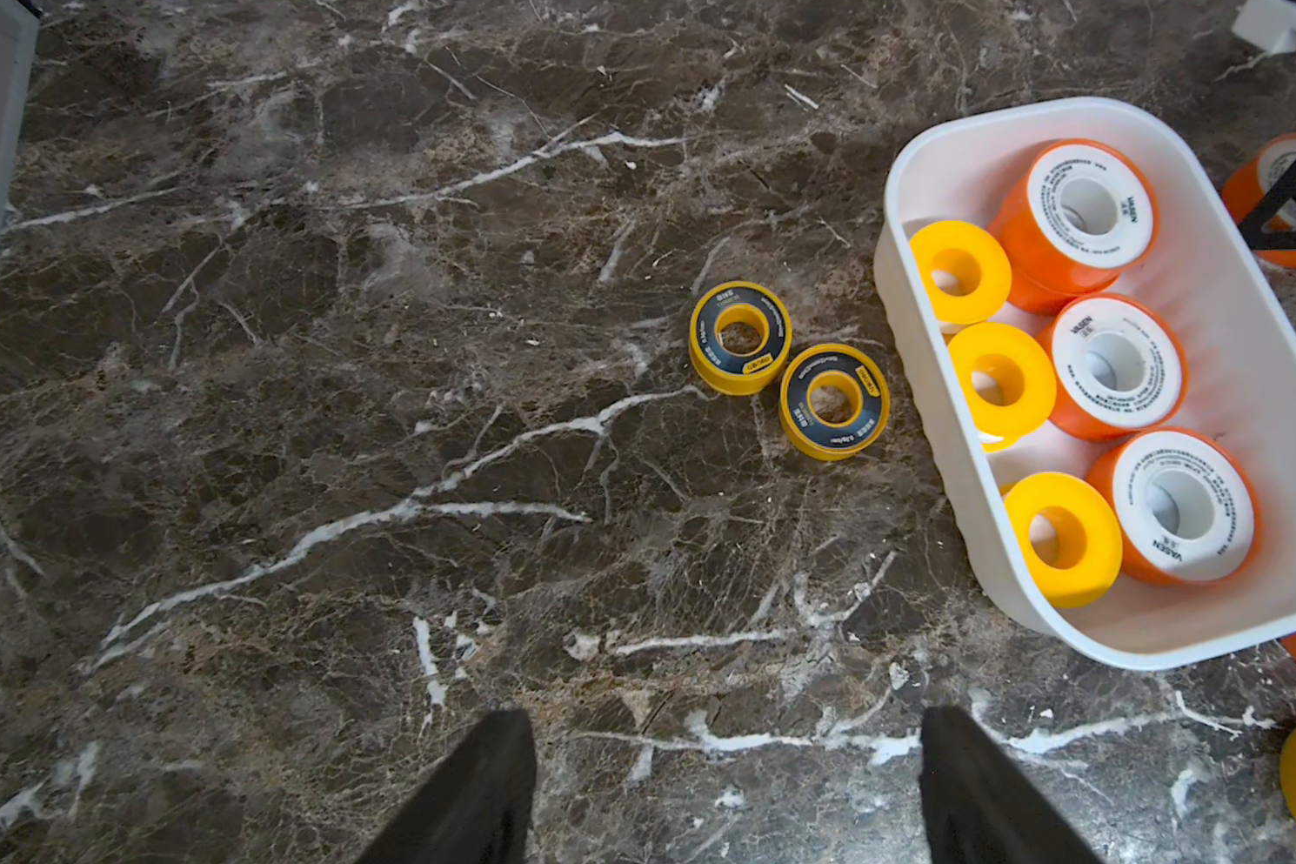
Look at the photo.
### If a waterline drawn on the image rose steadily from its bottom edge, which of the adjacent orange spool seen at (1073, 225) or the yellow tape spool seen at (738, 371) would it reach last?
The adjacent orange spool

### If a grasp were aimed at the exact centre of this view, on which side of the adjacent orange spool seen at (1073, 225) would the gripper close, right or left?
Left

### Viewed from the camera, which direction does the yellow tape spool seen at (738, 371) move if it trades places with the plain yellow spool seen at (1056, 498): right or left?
Right

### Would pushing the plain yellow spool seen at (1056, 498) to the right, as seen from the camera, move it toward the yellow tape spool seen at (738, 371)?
No

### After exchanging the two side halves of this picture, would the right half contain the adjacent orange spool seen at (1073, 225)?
No

